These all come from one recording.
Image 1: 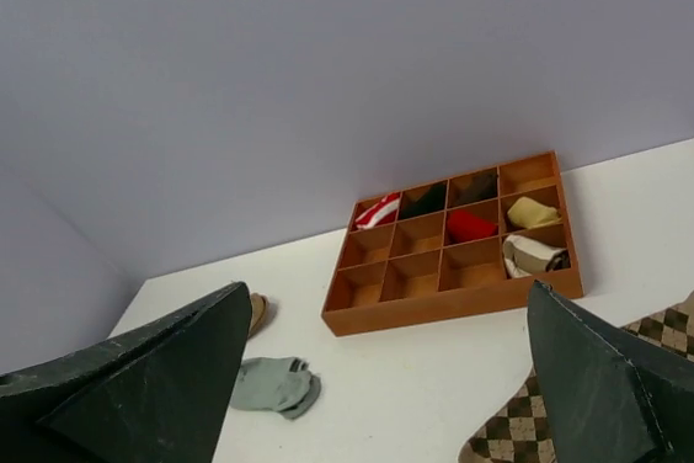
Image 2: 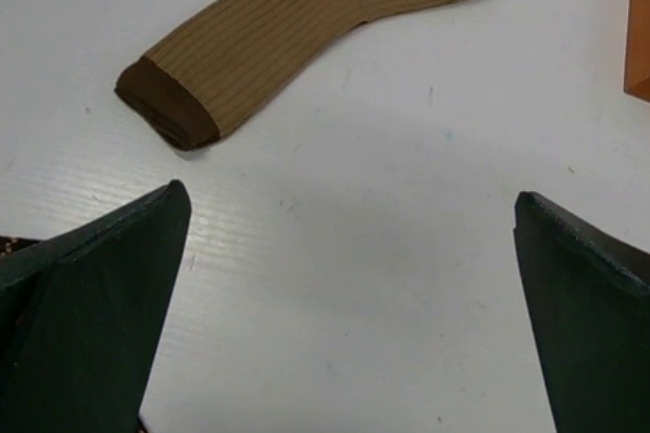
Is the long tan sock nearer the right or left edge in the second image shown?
left
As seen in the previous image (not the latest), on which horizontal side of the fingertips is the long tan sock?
right
